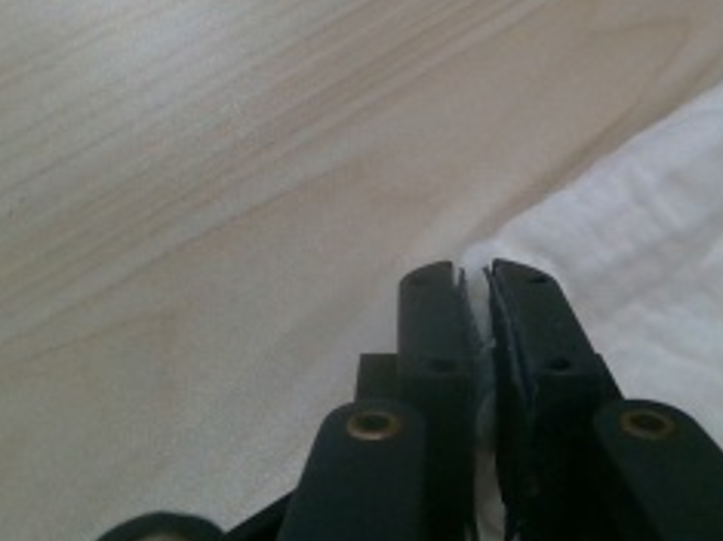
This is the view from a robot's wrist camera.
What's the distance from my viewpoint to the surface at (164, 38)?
~0.15m.
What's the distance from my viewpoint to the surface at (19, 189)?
~0.13m.
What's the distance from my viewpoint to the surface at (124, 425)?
~0.11m.
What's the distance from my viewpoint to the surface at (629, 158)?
~0.12m.
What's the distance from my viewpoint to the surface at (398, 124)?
~0.14m.
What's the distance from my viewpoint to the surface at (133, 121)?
~0.14m.
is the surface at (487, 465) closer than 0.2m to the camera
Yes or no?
Yes.
